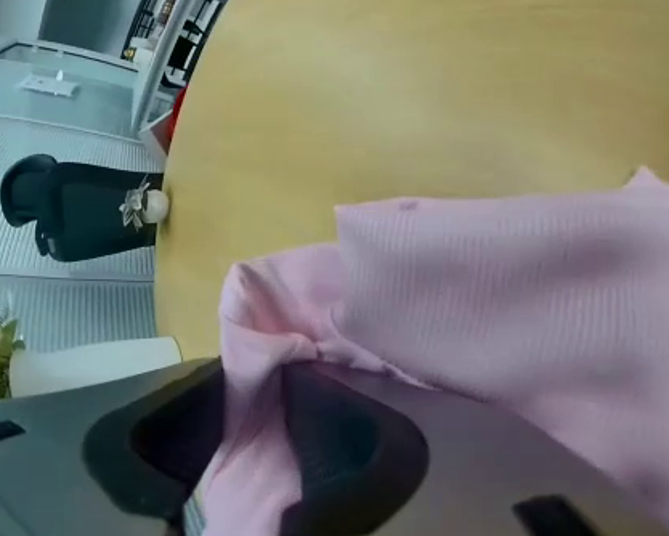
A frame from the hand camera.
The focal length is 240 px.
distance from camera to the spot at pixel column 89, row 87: 99cm
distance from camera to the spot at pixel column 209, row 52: 29cm
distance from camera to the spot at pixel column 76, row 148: 73cm
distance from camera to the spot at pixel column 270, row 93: 18cm
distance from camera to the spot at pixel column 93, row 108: 94cm
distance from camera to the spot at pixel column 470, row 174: 10cm
